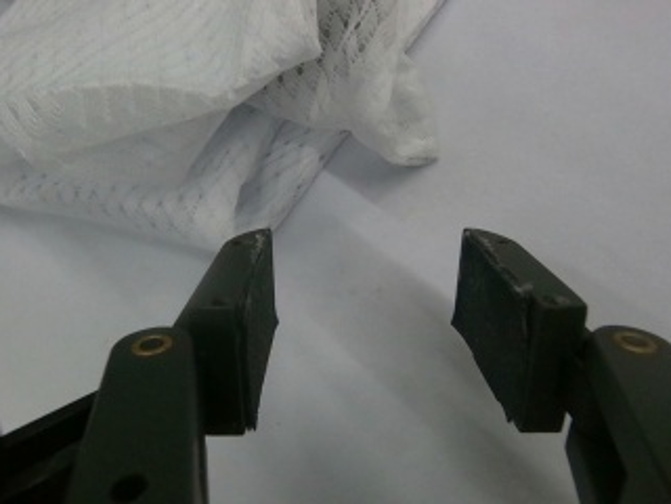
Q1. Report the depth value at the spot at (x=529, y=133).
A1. 14 centimetres

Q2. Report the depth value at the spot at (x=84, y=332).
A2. 14 centimetres

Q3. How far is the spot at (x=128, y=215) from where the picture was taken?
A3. 14 centimetres

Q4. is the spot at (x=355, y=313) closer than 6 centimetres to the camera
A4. No

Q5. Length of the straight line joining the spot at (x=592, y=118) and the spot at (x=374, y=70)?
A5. 8 centimetres

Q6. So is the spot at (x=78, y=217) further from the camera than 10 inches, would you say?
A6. No

